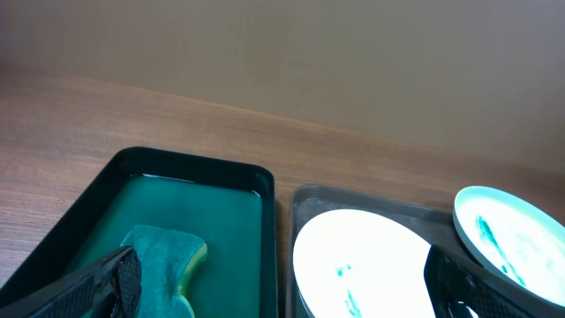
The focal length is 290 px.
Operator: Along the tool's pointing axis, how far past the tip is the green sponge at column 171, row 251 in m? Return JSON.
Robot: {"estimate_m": 0.115}
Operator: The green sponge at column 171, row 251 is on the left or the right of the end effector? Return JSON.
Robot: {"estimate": "left"}
